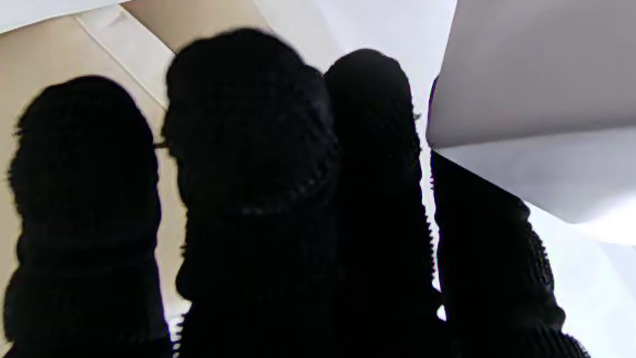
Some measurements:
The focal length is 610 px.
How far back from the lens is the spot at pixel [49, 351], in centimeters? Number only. 8.9
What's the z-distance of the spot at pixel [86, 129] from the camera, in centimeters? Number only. 8.5
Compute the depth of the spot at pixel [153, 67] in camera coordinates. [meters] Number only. 0.430
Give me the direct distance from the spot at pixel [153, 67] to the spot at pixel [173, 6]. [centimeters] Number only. 5.4
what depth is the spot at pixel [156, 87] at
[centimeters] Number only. 42.6
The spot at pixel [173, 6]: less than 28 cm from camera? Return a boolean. False
